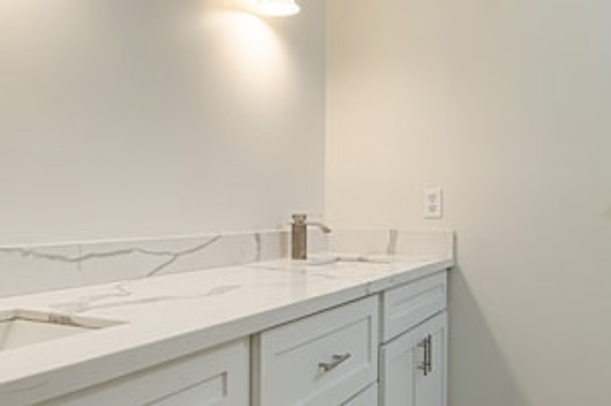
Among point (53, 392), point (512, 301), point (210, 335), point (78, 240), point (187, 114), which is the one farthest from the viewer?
point (512, 301)

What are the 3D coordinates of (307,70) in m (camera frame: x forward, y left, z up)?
(2.43, -0.01, 0.54)

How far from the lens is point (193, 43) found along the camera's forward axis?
69.2 inches

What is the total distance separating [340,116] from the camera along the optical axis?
8.38 feet

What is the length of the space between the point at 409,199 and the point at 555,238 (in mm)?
555

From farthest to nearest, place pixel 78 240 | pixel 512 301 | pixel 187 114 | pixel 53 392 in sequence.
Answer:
pixel 512 301, pixel 187 114, pixel 78 240, pixel 53 392

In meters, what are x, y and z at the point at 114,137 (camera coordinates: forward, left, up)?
(1.49, 0.48, 0.17)

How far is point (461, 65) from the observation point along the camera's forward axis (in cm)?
233

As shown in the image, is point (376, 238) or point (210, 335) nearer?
point (210, 335)

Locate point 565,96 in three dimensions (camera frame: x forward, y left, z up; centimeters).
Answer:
(217, -93, 38)

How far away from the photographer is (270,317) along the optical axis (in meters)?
1.08

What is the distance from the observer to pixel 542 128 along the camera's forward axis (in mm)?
2201

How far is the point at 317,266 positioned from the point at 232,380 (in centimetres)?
97

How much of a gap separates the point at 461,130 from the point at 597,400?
107 centimetres

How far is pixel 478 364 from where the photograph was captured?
2294 mm

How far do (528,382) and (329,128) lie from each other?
1.25 metres

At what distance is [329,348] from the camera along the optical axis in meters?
1.34

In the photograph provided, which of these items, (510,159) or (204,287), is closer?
(204,287)

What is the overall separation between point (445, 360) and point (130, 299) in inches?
57.1

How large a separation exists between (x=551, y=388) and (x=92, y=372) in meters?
1.92

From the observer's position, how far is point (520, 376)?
2234 millimetres

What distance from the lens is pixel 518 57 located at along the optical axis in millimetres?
2238
